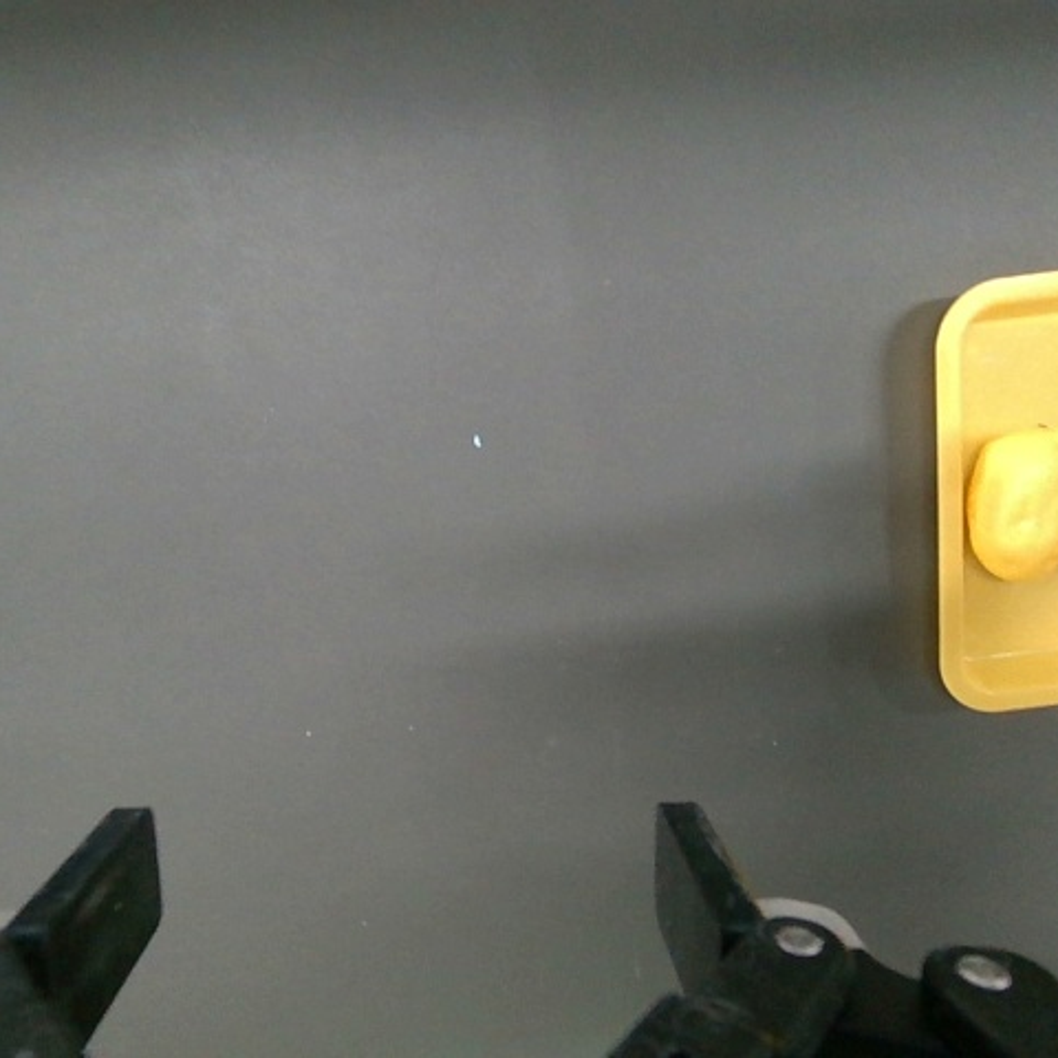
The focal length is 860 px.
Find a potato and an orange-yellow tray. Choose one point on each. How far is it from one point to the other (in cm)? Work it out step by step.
Potato: pixel (1026, 497), depth: about 48.4 cm
Orange-yellow tray: pixel (1056, 347), depth: about 50.8 cm
Offset across the image: about 9.8 cm
Depth offset = 50.8 - 48.4 = 2.4 cm
Straight-line distance = sqrt(offset across the image^2 + depth offset^2) = sqrt(9.8^2 + 2.4^2) = 10.1 cm
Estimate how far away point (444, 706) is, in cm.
55.1
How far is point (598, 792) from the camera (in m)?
0.56
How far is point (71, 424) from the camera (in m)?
0.51
